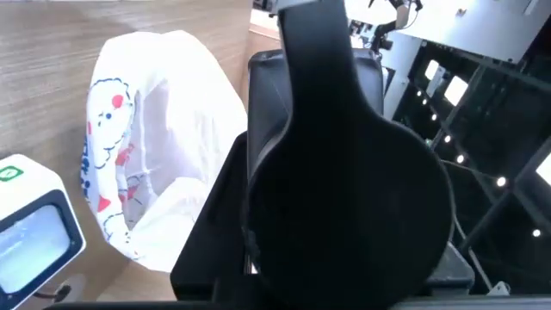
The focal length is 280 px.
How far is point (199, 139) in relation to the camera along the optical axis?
1.547 ft

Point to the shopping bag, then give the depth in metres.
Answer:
(164,137), 0.467 metres

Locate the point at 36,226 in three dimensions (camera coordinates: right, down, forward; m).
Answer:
(-0.216, 0.066, 0.255)

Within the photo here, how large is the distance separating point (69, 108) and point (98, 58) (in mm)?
67

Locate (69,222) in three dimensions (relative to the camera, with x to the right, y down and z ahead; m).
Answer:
(-0.210, 0.070, 0.288)

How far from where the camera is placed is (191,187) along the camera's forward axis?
493mm

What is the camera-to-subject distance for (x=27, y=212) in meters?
0.245

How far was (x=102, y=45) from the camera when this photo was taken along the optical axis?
32.5cm

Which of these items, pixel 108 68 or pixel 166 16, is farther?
pixel 166 16

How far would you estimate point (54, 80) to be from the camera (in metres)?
0.289

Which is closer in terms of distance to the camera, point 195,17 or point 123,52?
point 123,52

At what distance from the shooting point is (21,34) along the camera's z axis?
24.6 centimetres

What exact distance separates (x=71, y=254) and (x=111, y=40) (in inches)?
9.30

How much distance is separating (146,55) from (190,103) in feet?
0.369

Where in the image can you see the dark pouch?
(262,112)

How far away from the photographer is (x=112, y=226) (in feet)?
1.140

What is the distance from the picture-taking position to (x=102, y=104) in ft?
0.979

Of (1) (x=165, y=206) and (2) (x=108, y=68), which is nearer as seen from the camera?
(2) (x=108, y=68)

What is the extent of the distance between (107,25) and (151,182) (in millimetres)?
256

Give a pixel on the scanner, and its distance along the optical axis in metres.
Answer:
[31,232], 0.252 metres
